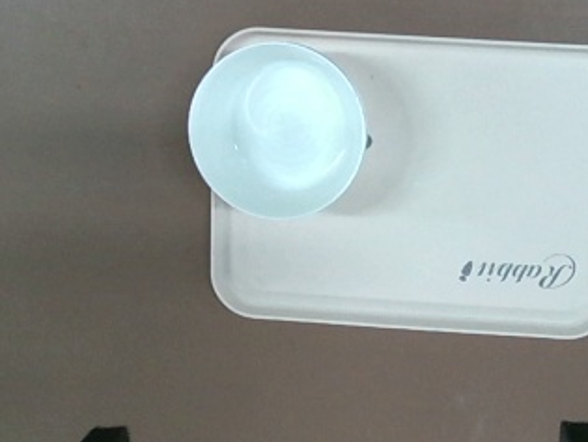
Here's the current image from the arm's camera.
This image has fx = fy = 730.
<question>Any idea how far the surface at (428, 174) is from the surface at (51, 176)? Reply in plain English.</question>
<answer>Taking depth into account, the surface at (428, 174) and the surface at (51, 176) are 29.0 cm apart.</answer>
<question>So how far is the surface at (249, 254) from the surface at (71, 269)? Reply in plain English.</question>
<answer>The distance of the surface at (249, 254) from the surface at (71, 269) is about 14.3 cm.</answer>
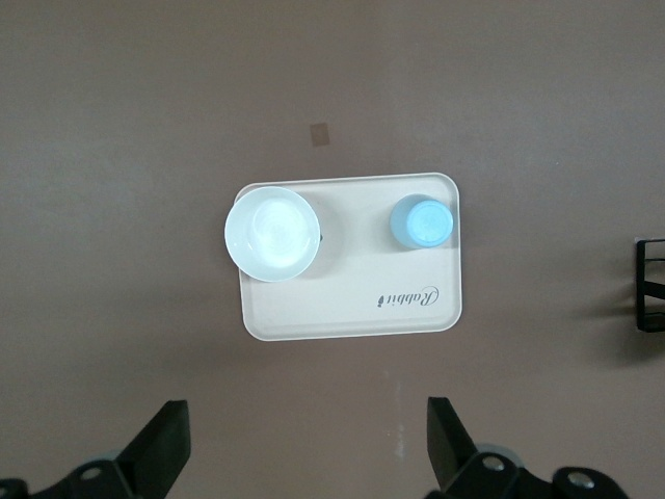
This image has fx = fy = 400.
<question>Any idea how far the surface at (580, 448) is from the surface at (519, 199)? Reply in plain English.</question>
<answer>Taking depth into account, the surface at (580, 448) and the surface at (519, 199) are 38.1 cm apart.</answer>
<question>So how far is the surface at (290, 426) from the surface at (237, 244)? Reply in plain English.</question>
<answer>The distance of the surface at (290, 426) from the surface at (237, 244) is about 28.2 cm.</answer>
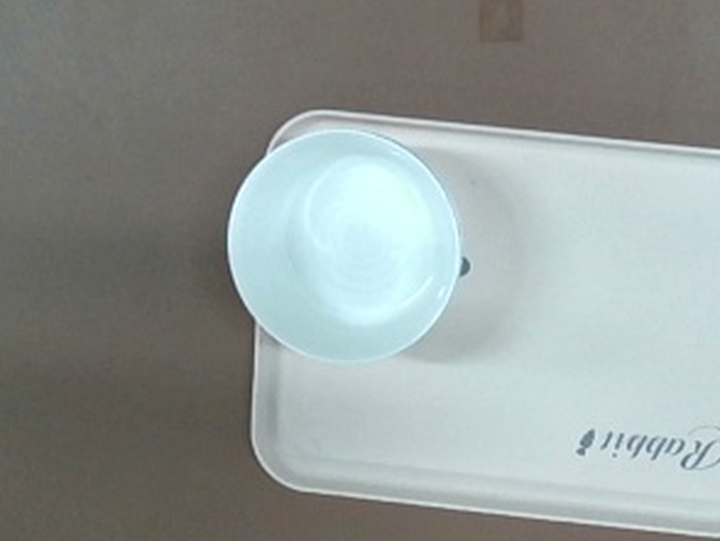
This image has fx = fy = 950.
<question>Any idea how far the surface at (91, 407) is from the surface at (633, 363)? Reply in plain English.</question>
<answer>Taking depth into account, the surface at (91, 407) and the surface at (633, 363) are 32.2 cm apart.</answer>
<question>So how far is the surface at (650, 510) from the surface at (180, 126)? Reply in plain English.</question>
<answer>The distance of the surface at (650, 510) from the surface at (180, 126) is about 34.8 cm.</answer>
